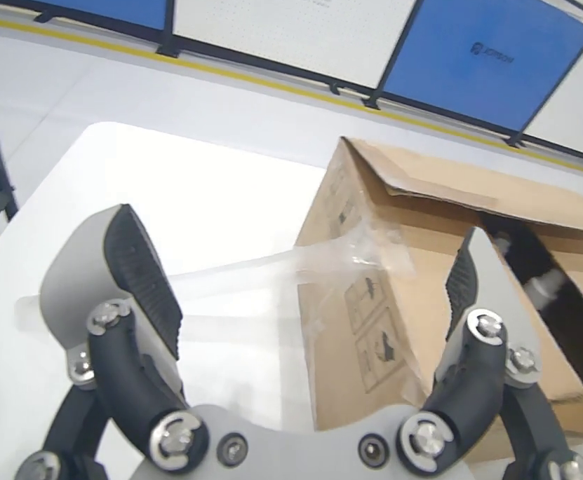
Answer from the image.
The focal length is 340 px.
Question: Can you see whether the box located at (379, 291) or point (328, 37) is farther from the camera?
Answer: point (328, 37)

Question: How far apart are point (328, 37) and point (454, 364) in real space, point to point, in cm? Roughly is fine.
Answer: about 255 cm

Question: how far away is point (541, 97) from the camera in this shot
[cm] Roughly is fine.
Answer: about 261 cm

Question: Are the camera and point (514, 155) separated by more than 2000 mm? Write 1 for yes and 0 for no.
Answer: 1

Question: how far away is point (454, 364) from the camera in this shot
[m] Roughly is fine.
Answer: about 0.08 m

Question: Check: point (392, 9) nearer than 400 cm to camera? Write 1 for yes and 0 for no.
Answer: 1

